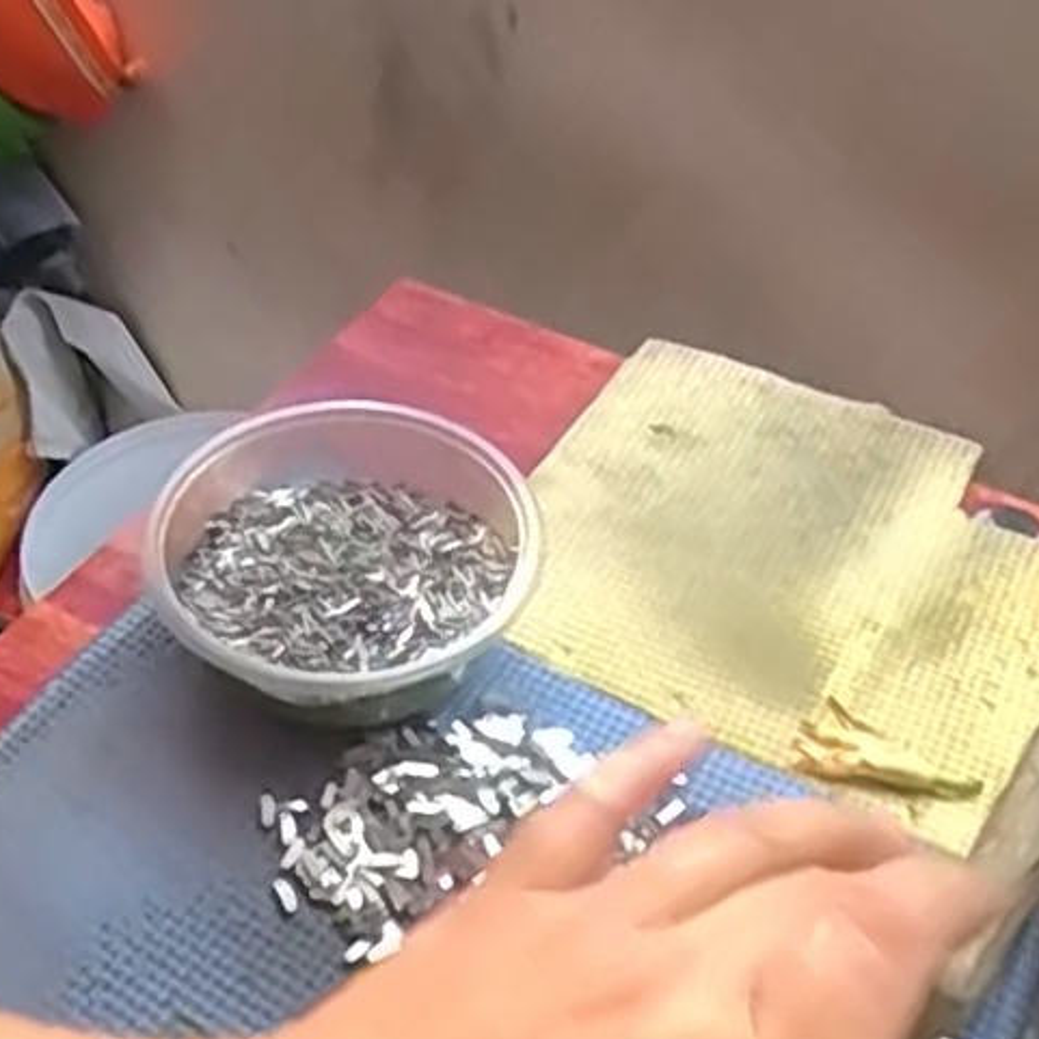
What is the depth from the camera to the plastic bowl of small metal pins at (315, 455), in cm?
39.4
